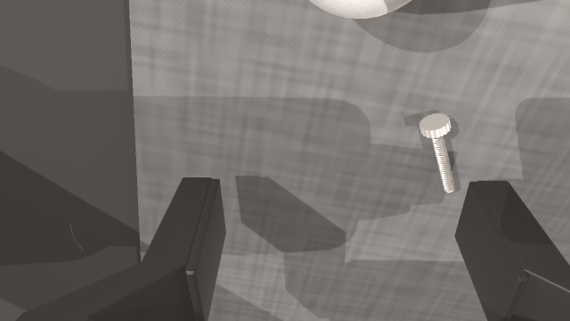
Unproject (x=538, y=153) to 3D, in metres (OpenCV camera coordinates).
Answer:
(0.067, -0.002, 0.117)

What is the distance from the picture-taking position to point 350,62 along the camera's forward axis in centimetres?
10.4

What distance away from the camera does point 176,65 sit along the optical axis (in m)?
0.107

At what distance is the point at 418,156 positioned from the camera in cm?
11.9

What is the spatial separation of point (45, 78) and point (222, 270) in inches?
3.17

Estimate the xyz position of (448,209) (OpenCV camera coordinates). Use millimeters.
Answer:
(48, 15, 130)

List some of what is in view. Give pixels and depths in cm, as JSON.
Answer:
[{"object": "bolt", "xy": [436, 131], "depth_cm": 10.6}]

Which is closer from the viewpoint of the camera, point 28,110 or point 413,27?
point 413,27

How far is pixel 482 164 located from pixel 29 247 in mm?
149

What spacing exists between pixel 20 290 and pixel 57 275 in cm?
2.0

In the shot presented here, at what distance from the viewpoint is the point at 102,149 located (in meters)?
0.127

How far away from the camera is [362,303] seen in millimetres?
159

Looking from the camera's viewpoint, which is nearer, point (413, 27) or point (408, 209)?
point (413, 27)

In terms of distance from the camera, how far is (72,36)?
0.107m

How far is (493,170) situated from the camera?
0.121 metres

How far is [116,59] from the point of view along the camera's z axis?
0.110 m

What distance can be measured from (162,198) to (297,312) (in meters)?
0.069

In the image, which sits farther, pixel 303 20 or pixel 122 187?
pixel 122 187
